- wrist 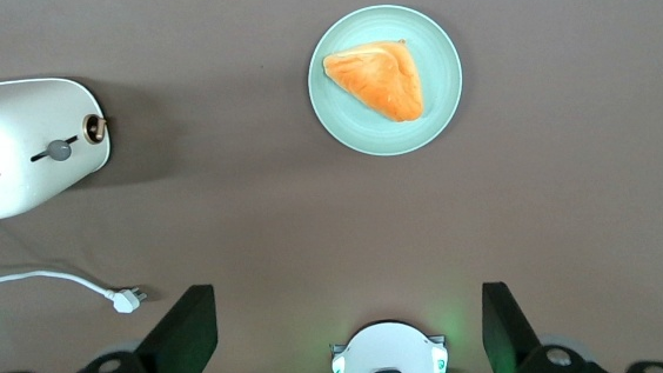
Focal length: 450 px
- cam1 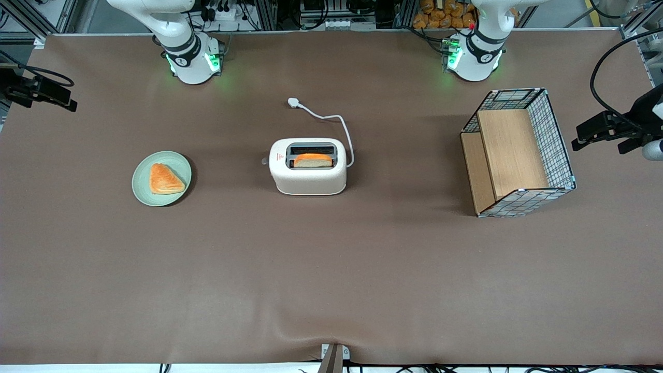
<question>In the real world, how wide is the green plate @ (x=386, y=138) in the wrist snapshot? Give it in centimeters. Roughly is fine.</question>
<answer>20</answer>
